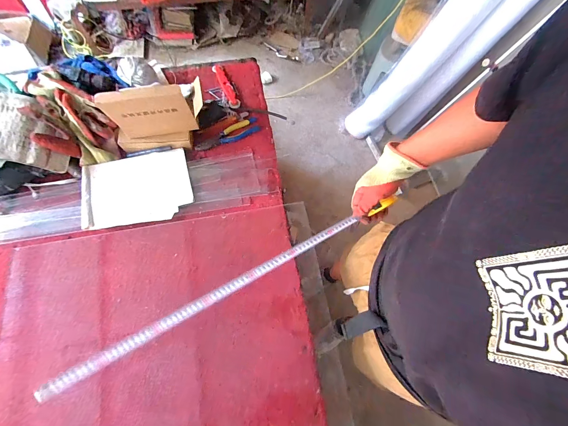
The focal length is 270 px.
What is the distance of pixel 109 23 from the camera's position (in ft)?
6.50

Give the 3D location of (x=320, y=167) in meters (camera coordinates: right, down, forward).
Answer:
(0.233, -0.288, 1.687)

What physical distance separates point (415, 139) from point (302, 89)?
157.7 centimetres

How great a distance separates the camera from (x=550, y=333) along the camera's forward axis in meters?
0.19

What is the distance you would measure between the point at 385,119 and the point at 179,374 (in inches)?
67.01

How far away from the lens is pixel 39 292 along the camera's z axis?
2.072 ft

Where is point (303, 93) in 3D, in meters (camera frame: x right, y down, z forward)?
(0.137, -0.852, 1.904)

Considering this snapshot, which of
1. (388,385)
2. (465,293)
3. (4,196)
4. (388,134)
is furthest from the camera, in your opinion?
(388,134)

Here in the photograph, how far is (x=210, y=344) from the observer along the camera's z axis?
595mm

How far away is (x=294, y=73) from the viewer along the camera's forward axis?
80.81 inches

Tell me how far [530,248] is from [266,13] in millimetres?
2547

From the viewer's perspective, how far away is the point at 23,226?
0.66 meters

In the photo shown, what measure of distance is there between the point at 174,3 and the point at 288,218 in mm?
1973

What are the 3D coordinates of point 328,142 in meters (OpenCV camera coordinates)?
(0.293, -0.464, 1.764)

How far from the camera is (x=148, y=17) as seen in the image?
6.658 ft

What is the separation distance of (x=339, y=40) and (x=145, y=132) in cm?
192.1

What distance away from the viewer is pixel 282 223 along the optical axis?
0.70m

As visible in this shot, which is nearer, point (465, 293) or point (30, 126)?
point (465, 293)

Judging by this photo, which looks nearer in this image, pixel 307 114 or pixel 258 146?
pixel 258 146

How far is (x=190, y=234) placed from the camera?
0.67 meters

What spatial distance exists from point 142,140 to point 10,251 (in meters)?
0.41

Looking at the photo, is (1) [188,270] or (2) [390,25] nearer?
(1) [188,270]

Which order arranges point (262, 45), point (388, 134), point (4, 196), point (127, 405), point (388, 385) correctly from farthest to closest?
point (262, 45), point (388, 134), point (4, 196), point (388, 385), point (127, 405)
